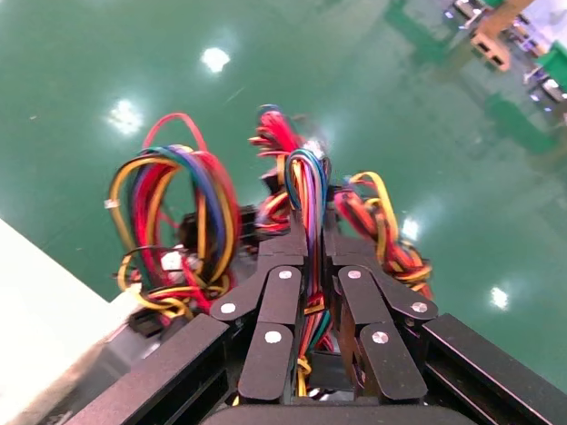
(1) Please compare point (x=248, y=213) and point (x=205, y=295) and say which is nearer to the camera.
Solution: point (x=205, y=295)
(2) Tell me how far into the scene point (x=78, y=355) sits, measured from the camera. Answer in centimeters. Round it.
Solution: 26cm
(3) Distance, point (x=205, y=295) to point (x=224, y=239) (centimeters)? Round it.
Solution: 4cm
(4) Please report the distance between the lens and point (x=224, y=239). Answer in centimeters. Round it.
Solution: 22cm
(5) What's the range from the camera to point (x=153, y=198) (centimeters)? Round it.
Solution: 22cm
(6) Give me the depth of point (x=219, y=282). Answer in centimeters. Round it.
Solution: 23cm
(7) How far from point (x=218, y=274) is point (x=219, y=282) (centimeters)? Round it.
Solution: 1cm
